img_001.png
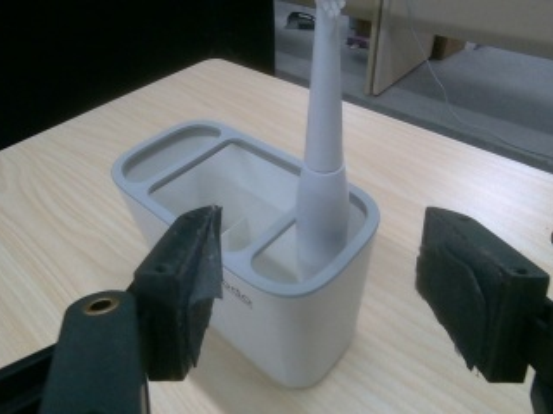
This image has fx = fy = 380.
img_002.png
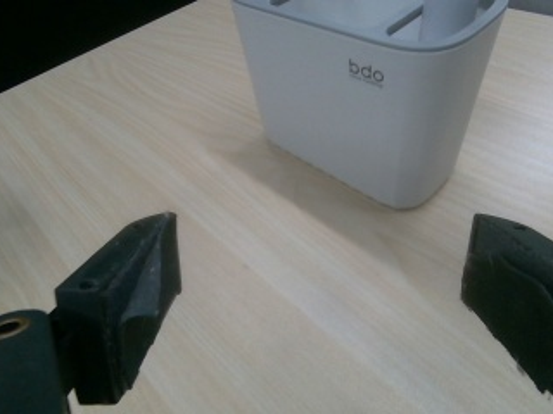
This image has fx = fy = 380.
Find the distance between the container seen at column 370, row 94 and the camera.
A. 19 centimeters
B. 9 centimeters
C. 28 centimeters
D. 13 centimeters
A.
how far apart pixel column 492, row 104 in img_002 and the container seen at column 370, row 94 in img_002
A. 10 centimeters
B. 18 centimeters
B.
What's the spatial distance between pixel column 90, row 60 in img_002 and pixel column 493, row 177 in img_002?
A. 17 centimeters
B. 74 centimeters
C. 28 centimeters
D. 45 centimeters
D.
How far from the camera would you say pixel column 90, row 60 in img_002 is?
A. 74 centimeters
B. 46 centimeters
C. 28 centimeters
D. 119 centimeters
B.
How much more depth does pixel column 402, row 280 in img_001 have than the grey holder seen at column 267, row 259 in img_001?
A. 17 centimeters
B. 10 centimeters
B.
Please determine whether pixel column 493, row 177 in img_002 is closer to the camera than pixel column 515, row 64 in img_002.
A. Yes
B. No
A.
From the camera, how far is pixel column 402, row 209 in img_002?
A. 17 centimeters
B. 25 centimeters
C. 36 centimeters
B.
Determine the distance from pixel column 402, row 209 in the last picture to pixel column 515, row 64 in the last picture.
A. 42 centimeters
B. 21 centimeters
B.
